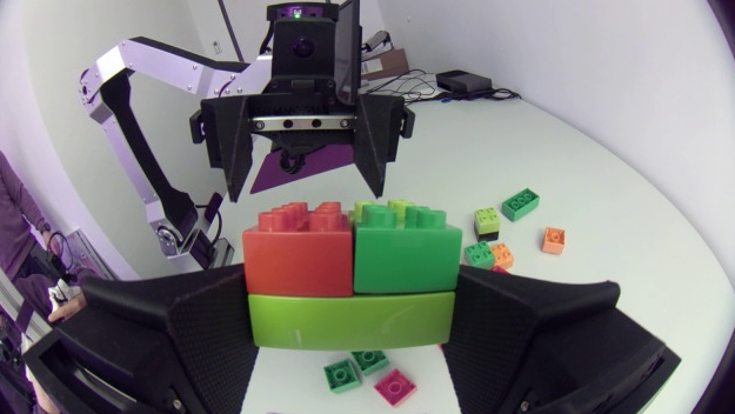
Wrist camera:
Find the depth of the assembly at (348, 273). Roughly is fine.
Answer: roughly 0.08m
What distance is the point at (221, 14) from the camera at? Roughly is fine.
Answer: roughly 1.86m
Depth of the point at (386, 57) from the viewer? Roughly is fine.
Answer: roughly 1.97m
